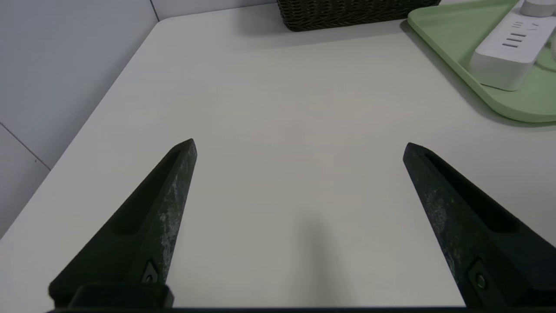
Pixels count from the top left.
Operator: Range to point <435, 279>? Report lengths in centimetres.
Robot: 16.1 cm
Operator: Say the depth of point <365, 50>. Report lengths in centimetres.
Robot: 36.8 cm
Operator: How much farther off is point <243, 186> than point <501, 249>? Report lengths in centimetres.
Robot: 16.0 cm
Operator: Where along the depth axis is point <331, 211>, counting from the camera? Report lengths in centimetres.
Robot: 20.2 cm
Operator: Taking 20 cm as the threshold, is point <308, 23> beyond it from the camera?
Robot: yes
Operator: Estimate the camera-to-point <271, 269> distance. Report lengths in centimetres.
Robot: 17.7 cm
